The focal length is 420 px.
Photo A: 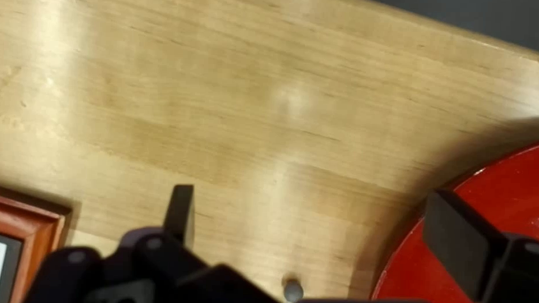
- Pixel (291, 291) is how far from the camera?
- Approximately 259 millimetres.
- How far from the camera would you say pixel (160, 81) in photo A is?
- Approximately 240 millimetres.
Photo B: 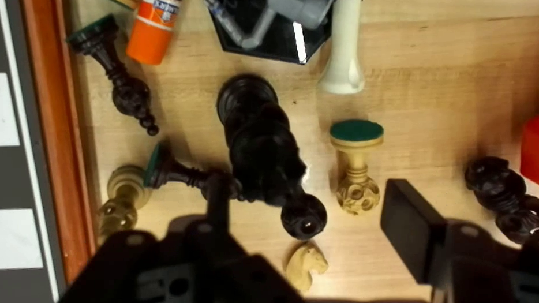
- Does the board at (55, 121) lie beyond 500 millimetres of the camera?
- Nope.
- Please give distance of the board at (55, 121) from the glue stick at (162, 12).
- Approximately 84 millimetres.
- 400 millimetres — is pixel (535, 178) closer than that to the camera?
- Yep.
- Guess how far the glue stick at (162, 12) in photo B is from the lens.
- Approximately 212 millimetres.
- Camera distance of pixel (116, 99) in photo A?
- Approximately 240 millimetres.
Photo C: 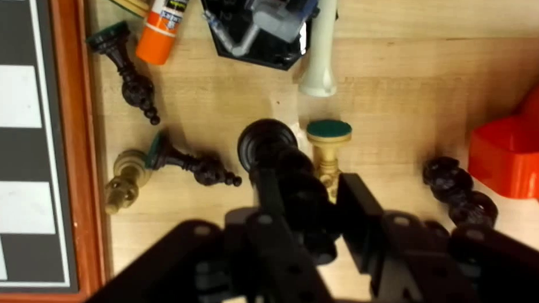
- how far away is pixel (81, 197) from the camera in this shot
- Approximately 284 millimetres.
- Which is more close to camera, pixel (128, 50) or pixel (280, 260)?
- Pixel (280, 260).
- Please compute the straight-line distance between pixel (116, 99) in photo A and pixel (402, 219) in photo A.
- Approximately 186 millimetres.
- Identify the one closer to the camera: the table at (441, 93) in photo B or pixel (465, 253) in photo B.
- Pixel (465, 253) in photo B.
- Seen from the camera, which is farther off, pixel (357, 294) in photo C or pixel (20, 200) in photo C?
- Pixel (357, 294) in photo C.
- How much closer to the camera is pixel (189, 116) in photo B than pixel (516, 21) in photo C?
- 47 millimetres.
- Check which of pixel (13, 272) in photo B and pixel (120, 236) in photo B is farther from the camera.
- Pixel (13, 272) in photo B.
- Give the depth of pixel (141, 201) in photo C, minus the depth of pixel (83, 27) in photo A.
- 76 millimetres.
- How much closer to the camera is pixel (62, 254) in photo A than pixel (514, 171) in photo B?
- 166 millimetres.
